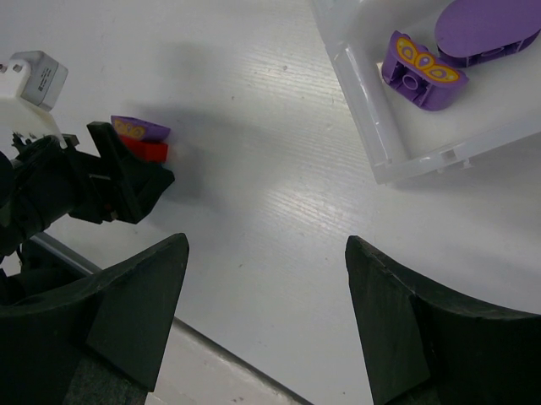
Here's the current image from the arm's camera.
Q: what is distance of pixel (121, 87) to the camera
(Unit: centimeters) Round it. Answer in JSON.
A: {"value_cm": 41}
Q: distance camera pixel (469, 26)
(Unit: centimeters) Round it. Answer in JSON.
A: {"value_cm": 21}
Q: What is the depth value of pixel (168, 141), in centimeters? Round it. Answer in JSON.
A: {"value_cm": 39}
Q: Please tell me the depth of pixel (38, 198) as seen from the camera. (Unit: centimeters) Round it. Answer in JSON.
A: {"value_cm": 27}
